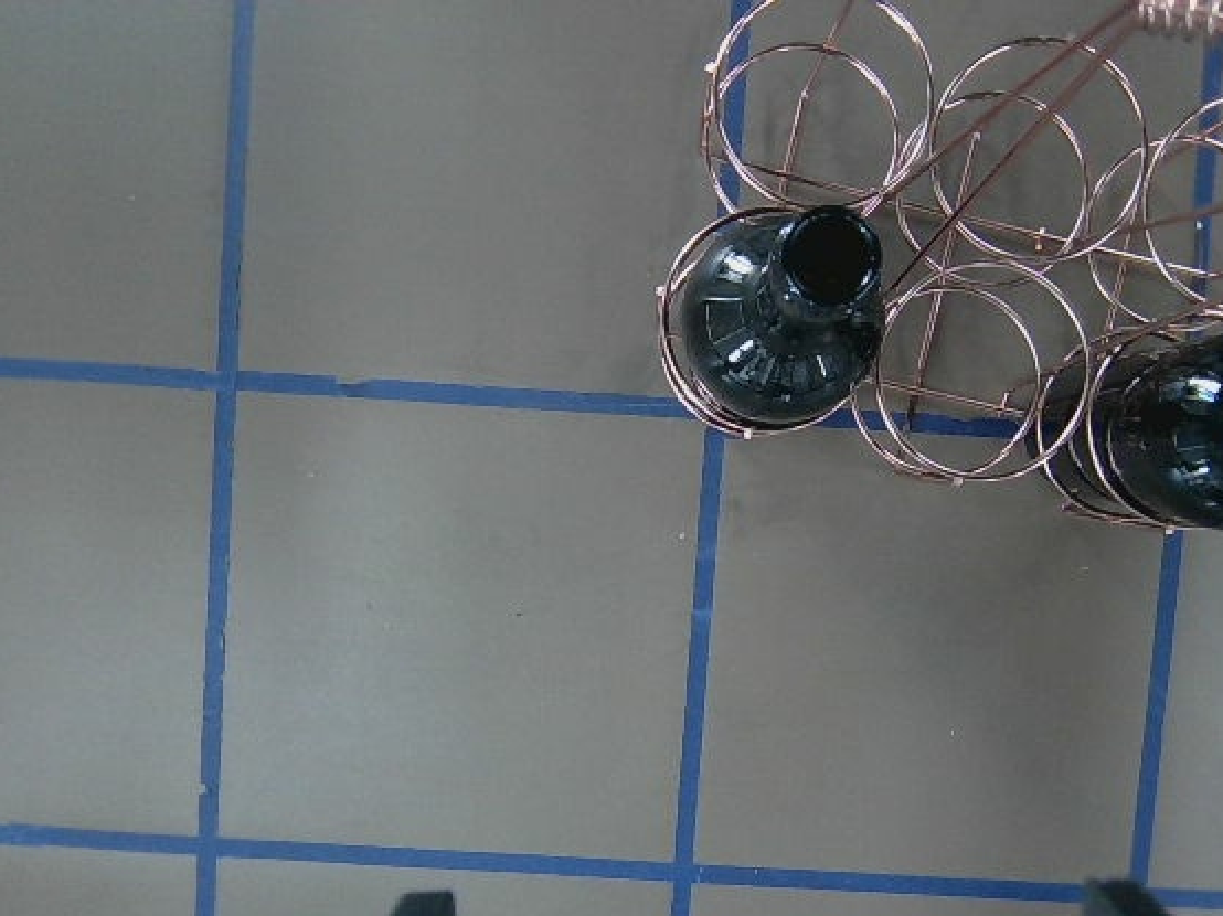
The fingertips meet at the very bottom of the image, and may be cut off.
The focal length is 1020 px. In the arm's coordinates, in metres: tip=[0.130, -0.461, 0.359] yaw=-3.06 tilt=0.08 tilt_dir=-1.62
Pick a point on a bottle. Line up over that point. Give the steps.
Bottle: pixel (782, 303)
Going straight down, the gripper lands at: (706, 633)
Error right in the picture ≈ 0.016 m
Error up in the picture ≈ 0.116 m
Picture right, in the arm's axes = (cos(yaw), sin(yaw)) = (cos(-3.06), sin(-3.06)) = (-0.997, -0.082)
Picture up, in the arm's axes = (-sin(yaw), cos(yaw)) = (0.082, -0.997)
Move = error right × picture right + error up × picture up = 0.016 × (-0.997, -0.082) + 0.116 × (0.082, -0.997) = (-0.006, -0.117) m
New position = tip + move = (0.130, -0.461) + (-0.006, -0.117) = (0.124, -0.578) m
Length of the move = √((-0.006)² + (-0.117)²) = 0.117 m
Lined up already (within 0.02 m)? 0.117 ≥ 0.02, so no
